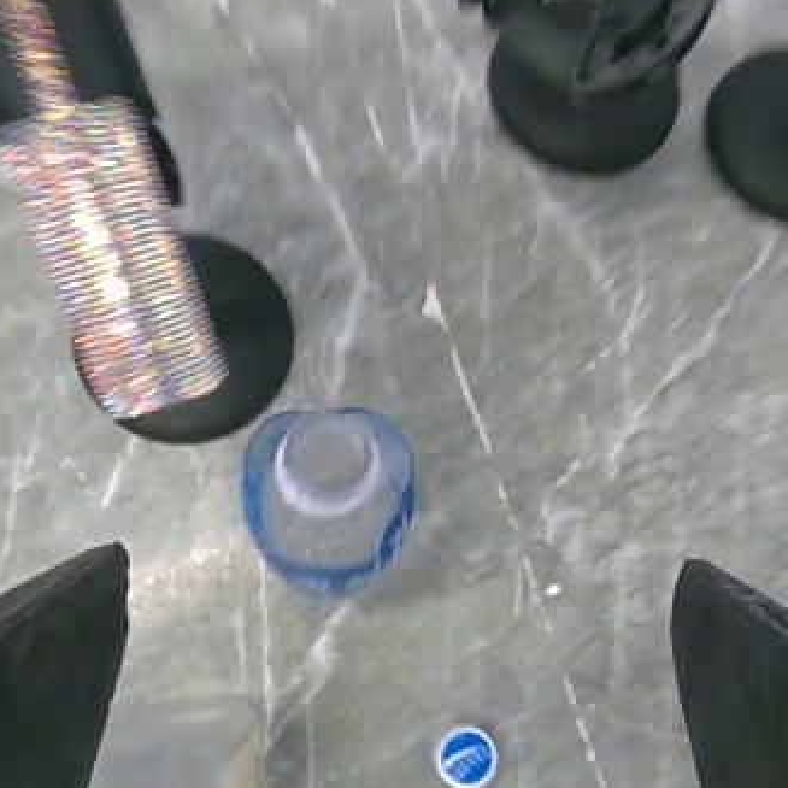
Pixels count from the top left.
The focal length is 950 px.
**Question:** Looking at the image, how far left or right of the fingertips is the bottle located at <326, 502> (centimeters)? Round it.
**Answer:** 3cm left

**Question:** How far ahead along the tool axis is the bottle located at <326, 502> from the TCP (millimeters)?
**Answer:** 92mm

